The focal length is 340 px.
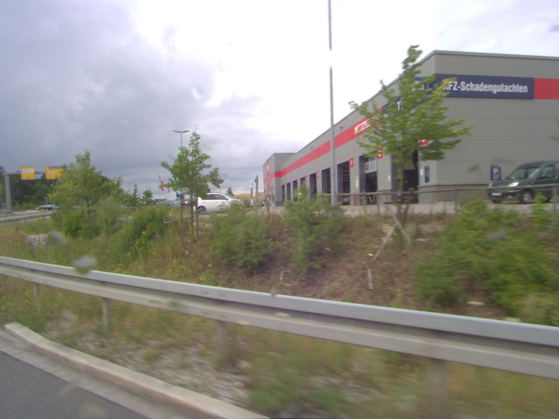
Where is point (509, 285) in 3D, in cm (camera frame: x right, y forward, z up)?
(444, 647, -142)

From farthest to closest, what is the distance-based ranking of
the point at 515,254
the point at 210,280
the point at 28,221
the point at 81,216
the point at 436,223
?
1. the point at 28,221
2. the point at 81,216
3. the point at 210,280
4. the point at 436,223
5. the point at 515,254

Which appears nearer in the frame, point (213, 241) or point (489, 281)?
point (489, 281)

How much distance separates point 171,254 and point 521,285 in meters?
11.9

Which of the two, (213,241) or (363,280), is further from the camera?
(213,241)

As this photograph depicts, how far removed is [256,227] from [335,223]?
3508mm

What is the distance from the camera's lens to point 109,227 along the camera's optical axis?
20.3 m

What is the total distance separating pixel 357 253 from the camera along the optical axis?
1012 centimetres

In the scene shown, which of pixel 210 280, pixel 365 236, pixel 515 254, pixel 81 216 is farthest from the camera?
pixel 81 216

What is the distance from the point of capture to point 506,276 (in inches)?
251

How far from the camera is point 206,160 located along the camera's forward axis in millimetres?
14516

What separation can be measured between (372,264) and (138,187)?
2196 inches

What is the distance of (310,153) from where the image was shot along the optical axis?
39.9 metres

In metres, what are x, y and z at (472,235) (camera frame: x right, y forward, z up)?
(4.43, 7.72, -0.56)

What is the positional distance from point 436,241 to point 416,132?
2.94 metres

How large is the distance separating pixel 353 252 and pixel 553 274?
5.07 m

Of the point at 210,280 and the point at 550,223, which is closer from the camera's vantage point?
the point at 550,223

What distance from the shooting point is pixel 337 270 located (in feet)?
32.4

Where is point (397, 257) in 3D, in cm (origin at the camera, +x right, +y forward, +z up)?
(317, 906, -124)

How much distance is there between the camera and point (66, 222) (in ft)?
75.5

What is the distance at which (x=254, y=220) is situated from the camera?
12.3 m

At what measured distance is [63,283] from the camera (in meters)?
4.83

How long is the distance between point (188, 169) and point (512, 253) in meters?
11.2
